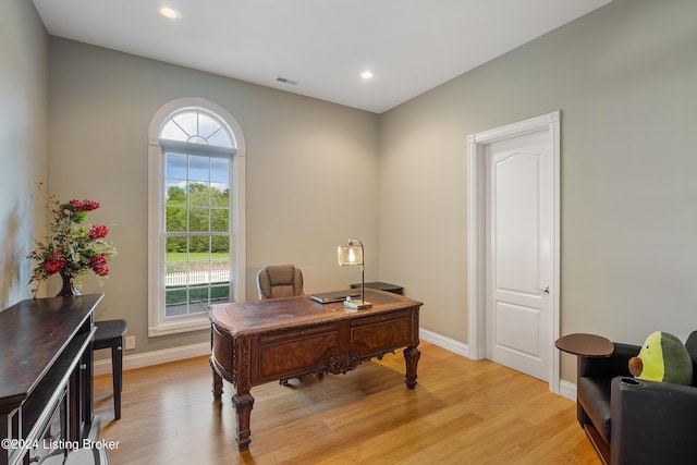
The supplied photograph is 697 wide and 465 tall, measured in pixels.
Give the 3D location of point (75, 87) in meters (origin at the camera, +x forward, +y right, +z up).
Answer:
(3.17, -2.59, 1.38)

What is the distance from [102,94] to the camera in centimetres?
328

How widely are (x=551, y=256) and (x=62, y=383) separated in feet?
11.5

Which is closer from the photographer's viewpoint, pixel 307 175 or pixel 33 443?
pixel 33 443

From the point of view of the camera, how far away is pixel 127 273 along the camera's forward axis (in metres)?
3.39

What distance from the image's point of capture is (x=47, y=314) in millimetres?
1934

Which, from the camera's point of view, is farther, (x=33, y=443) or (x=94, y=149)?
(x=94, y=149)

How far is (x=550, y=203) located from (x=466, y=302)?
1.41m

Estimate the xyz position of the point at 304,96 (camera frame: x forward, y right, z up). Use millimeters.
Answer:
(4430, -585, 1807)

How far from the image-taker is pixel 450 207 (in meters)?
3.98

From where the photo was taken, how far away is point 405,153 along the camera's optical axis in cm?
464

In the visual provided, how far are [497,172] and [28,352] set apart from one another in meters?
3.86

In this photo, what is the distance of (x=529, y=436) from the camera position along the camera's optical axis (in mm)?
2324

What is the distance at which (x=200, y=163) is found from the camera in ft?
12.6

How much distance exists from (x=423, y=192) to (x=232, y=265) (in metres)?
2.56

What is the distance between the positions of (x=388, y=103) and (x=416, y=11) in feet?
6.61

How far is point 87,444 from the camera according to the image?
82.0 inches

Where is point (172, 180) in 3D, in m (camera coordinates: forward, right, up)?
(3.70, -1.95, 0.58)

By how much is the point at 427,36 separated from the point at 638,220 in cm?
230

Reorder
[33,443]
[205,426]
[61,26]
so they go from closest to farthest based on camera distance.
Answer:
[33,443], [205,426], [61,26]

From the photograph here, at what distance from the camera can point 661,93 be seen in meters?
2.36

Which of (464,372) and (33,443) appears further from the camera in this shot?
(464,372)

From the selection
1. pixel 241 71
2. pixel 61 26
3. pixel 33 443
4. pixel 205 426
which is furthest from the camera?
pixel 241 71
